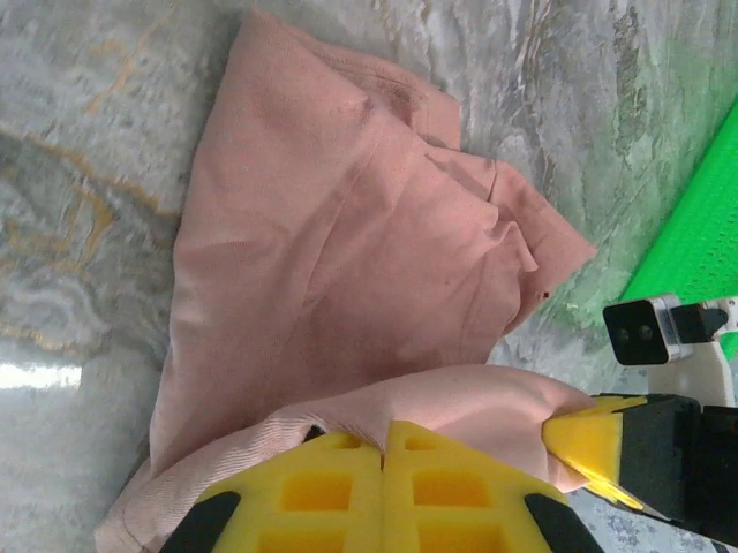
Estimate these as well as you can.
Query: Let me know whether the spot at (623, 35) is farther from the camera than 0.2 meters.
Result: yes
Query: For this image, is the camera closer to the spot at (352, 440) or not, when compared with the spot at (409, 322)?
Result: yes
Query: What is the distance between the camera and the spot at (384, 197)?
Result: 0.191 meters
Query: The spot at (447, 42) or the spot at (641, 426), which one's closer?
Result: the spot at (447, 42)
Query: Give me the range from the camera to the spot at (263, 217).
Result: 0.159 meters
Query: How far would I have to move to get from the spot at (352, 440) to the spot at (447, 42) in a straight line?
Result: 0.172 meters
